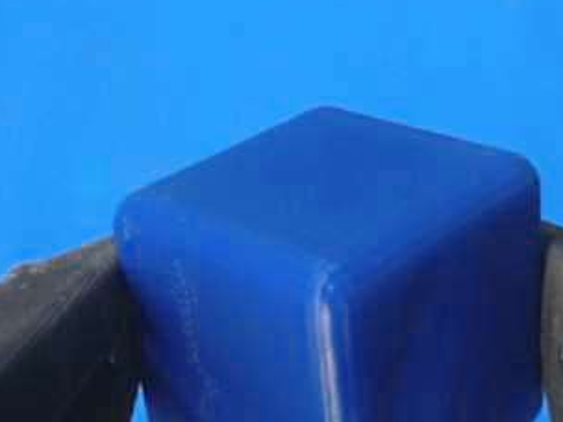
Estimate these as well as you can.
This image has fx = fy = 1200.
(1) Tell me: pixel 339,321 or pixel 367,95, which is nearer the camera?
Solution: pixel 339,321
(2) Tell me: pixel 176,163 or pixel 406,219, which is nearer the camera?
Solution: pixel 406,219
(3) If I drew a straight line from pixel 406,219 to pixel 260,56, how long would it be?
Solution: 29.4 cm
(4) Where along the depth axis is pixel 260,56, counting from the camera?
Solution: 41.6 cm
